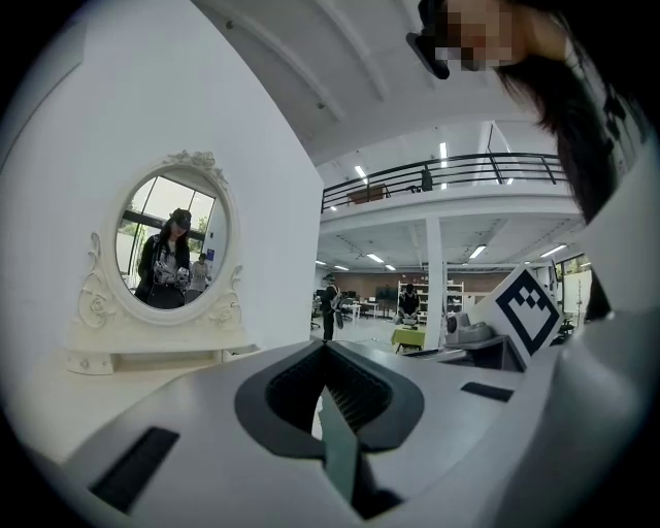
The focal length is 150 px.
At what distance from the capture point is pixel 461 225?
7.781 feet

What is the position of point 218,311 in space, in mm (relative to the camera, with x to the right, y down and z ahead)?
(-467, 206, 570)

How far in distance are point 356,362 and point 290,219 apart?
99.0 centimetres

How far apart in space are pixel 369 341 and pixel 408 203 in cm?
333.3

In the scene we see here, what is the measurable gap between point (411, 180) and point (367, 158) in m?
2.388

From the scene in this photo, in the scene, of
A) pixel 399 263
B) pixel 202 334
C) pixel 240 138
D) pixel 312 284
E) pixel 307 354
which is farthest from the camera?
pixel 399 263

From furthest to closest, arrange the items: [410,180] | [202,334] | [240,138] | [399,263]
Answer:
[399,263], [410,180], [240,138], [202,334]

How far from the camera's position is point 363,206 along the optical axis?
317.3 cm

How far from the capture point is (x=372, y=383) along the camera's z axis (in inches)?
2.45

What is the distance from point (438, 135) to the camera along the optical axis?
3145 millimetres

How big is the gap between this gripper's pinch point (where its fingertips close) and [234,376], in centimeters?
7.4

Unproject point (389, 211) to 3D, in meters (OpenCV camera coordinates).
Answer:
(1.202, -1.011, 2.814)

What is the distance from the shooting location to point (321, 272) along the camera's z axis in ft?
16.304

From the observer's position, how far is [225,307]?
599 millimetres

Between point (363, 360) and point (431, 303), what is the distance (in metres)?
2.585

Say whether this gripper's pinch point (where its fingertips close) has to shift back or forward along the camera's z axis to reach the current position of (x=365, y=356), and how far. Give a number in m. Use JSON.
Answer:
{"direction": "back", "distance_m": 0.027}

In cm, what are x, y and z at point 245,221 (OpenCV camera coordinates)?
(-39.5, -20.8, 69.2)

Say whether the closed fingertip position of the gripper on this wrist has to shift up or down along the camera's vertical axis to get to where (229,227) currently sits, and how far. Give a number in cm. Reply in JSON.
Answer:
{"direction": "up", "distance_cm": 22.1}

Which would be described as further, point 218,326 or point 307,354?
point 218,326

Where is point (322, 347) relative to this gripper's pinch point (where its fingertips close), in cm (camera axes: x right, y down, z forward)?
(-1.1, 0.4, -1.1)

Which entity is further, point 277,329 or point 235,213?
point 277,329

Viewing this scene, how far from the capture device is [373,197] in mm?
3212

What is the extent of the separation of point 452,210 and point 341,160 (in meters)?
4.226

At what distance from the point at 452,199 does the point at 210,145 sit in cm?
305.4

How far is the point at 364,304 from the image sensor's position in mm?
5496

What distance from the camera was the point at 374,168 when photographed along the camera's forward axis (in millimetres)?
4901
